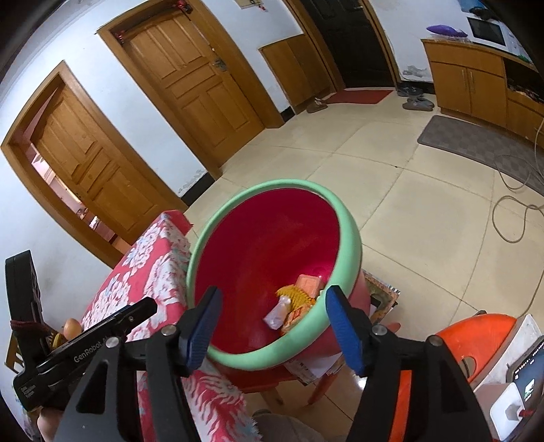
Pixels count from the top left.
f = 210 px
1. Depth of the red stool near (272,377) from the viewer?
roughly 11.8 inches
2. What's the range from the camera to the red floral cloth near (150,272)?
roughly 12.1 inches
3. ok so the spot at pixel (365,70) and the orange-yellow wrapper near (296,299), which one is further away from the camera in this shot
the spot at pixel (365,70)
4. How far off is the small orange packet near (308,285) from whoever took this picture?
roughly 15.9 inches
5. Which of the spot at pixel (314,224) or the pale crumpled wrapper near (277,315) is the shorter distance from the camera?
the spot at pixel (314,224)
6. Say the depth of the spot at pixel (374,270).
roughly 26.5 inches
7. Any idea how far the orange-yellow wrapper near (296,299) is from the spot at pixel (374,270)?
roughly 16.7 inches
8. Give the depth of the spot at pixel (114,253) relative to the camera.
roughly 64.3 inches
